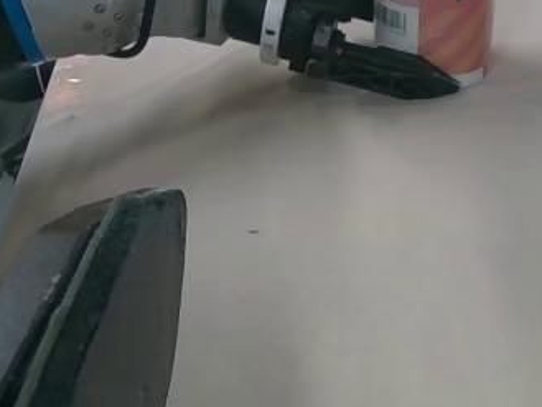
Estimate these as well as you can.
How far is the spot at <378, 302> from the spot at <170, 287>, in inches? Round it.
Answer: 7
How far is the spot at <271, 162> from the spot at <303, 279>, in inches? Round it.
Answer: 3
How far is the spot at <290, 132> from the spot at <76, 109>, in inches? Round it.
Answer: 6
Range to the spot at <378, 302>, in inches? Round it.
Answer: 10
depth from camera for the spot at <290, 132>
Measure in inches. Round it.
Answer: 14
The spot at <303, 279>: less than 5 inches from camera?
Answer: no
